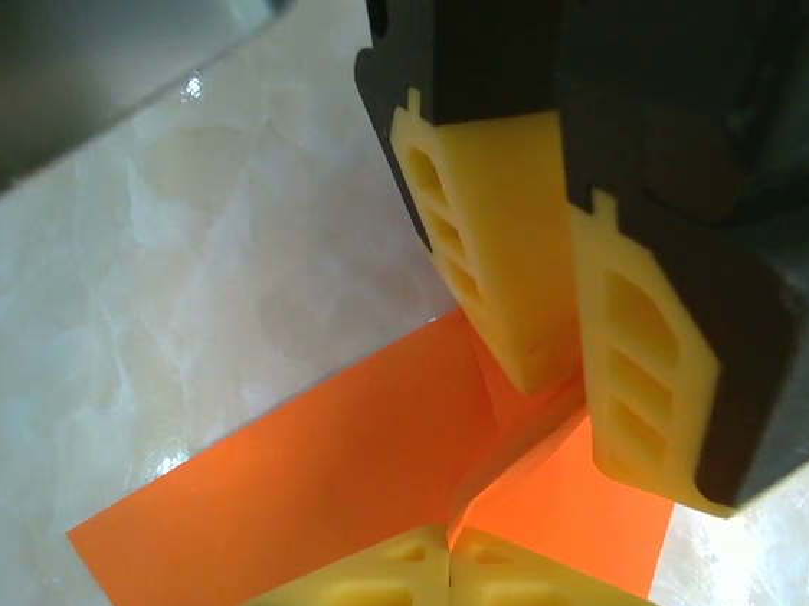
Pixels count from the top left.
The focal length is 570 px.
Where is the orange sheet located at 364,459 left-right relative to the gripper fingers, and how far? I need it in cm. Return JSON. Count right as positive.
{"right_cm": -2.0}
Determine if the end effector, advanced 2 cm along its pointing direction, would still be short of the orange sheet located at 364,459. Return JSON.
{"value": true}
